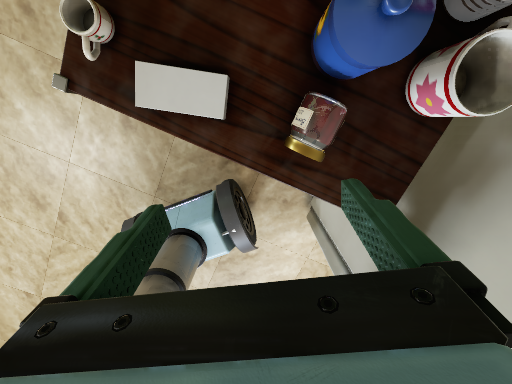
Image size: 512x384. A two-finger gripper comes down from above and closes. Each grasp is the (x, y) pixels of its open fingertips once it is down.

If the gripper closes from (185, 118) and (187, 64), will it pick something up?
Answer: Yes

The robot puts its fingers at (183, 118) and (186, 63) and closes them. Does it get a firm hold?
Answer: Yes

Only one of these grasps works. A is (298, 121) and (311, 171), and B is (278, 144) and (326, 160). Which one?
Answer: B

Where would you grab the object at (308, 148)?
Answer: [[281, 138], [326, 159]]

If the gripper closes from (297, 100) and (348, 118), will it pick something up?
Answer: Yes

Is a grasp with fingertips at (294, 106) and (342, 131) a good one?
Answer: Yes

